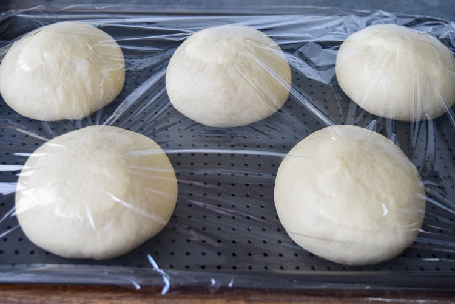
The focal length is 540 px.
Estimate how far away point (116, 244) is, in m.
0.34
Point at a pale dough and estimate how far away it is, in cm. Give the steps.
Position in the image: (96, 193)
Edge pixels: (16, 208), (175, 177)
Size in pixels = √((175 - 16)² + (208 - 177)²) = 162 px
Real size ≈ 10.5 cm
Distance from the camera = focal length × real size / size in pixels = 540 × 10.5 / 162 = 35.0 cm
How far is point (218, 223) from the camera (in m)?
0.37
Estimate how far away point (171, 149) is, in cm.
39.8
